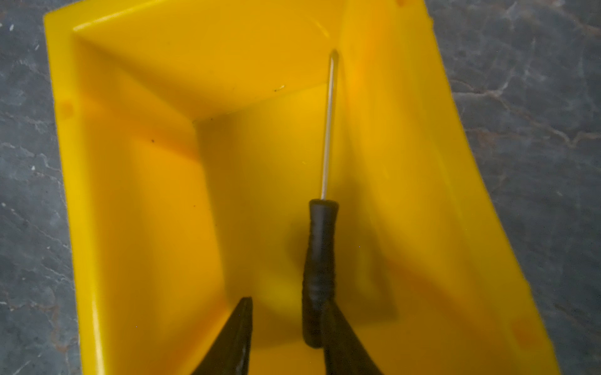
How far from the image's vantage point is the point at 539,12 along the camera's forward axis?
130mm

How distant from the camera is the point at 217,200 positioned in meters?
0.136

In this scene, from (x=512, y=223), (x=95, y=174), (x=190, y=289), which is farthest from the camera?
(x=512, y=223)

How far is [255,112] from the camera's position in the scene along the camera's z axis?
0.452ft

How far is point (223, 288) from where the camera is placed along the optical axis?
12.9 centimetres

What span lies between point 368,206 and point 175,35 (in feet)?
0.401

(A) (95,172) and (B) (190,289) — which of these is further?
(B) (190,289)

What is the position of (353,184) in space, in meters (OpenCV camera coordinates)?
(0.038, -0.001, 0.129)

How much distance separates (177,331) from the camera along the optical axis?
8.7 cm

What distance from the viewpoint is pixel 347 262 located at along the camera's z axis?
0.125m

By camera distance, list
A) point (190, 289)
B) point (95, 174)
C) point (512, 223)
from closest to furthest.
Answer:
point (95, 174) → point (190, 289) → point (512, 223)

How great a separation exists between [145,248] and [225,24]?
8.9cm

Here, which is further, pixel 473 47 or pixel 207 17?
pixel 473 47

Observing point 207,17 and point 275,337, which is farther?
point 275,337

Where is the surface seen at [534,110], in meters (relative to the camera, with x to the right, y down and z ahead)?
(0.145, -0.042, 0.126)

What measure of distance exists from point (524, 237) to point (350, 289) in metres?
0.103

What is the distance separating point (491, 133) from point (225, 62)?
0.157 metres

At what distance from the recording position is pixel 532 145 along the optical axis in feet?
0.406

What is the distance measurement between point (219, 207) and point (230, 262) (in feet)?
0.109

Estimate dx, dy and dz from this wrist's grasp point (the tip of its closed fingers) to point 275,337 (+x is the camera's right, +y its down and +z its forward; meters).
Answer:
(-0.008, 0.034, 0.030)

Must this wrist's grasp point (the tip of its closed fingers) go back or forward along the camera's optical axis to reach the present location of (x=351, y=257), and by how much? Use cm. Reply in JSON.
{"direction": "forward", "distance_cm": 3.0}

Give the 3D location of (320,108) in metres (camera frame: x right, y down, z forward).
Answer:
(0.018, -0.046, 0.134)

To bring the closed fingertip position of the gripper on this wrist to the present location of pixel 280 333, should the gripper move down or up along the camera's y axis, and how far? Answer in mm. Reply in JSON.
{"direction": "down", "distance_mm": 32}

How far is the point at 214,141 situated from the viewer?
0.139 meters

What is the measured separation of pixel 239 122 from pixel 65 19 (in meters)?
0.081

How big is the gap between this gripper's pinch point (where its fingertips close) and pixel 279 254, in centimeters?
3.7

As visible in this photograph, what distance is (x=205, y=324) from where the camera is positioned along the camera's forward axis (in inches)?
4.16
